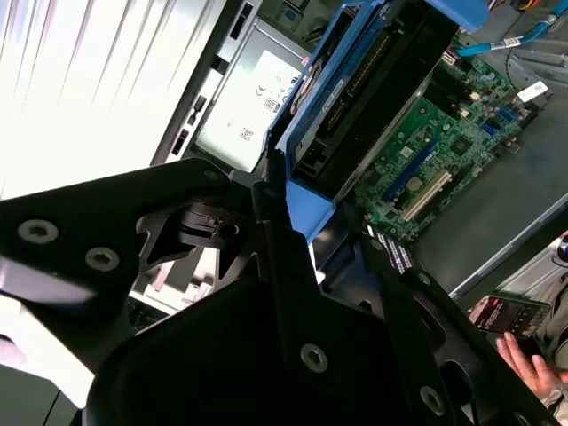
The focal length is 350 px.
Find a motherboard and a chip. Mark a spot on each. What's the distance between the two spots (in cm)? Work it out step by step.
Motherboard: at (468, 120), depth ≈ 43.3 cm
Chip: at (460, 146), depth ≈ 45.1 cm
Gap in the image plane ≈ 3.0 cm
Depth gap = 45.1 - 43.3 = 1.8 cm
Straight-line distance = √(gap in the image plane² + depth gap²) = √(3.0² + 1.8²) = 3.5 cm
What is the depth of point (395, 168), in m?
0.470
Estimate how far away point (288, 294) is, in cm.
7.7
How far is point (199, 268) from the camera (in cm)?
58.0
